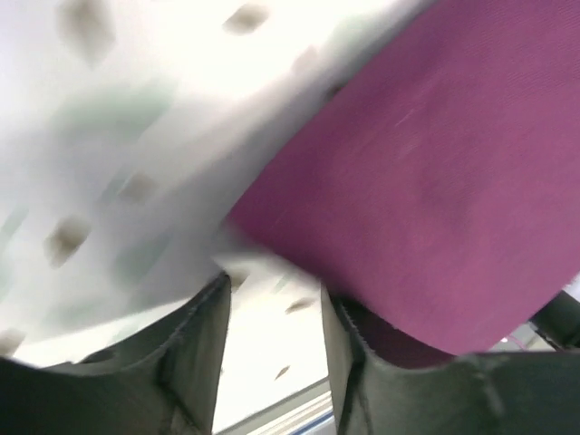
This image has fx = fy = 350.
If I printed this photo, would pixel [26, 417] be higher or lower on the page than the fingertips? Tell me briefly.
Pixel [26, 417] is lower in the photo.
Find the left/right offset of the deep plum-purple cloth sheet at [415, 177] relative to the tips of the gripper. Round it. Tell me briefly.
Maybe 5 centimeters right.
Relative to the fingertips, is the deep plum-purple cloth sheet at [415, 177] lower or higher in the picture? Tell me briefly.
In the picture, the deep plum-purple cloth sheet at [415, 177] appears higher than the fingertips.
